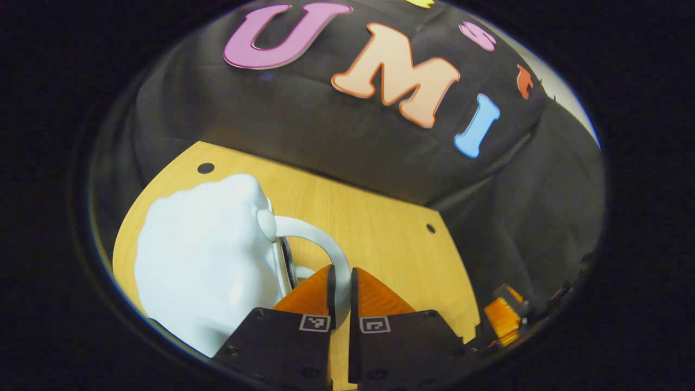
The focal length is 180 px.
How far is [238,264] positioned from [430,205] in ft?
2.492

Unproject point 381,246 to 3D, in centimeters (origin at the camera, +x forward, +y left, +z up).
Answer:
(46.1, -9.4, -14.9)

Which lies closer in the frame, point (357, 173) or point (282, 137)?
point (282, 137)

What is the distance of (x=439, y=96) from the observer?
382 millimetres

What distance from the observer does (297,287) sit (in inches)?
3.95

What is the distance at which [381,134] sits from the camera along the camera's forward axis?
0.469 metres

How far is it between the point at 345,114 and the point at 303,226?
1.317 ft

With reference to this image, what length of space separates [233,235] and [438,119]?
1.932ft

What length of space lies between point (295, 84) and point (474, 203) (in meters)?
0.895

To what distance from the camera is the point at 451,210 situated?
2.400 feet

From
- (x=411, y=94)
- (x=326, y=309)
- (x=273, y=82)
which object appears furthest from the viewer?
(x=411, y=94)

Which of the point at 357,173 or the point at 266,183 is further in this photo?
the point at 357,173

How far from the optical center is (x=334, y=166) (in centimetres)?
55.1

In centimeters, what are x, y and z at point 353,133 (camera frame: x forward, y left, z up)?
(46.5, -1.8, 21.3)

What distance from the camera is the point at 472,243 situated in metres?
0.630

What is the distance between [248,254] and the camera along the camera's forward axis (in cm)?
10.6

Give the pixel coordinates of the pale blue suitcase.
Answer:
(206, 260)

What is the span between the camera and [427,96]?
381 mm
